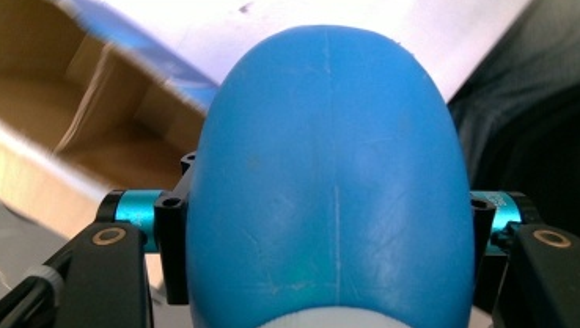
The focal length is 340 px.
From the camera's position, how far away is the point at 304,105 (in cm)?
7.1

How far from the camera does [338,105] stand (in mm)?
71

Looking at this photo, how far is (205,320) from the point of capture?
0.218 ft

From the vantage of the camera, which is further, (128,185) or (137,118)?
(137,118)

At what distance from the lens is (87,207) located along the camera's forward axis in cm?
44.3

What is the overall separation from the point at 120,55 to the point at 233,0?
0.161m

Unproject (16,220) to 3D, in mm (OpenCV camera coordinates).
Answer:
(-1013, 209, 1217)

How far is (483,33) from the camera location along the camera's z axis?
395 millimetres

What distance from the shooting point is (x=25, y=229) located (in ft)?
4.026

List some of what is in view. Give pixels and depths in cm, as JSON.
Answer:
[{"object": "bottle", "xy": [326, 190], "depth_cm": 6.5}]

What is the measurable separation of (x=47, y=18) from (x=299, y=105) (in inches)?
13.56

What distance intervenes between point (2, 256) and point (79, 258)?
160.9 cm

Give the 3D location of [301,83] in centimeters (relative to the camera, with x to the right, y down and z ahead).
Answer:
(0.2, -1.7, 7.3)

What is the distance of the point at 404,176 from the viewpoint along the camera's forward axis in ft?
0.220

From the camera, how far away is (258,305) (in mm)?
60

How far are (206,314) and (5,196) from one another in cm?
51.3

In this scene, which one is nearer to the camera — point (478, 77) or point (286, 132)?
point (286, 132)

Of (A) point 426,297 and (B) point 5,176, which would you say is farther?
(B) point 5,176
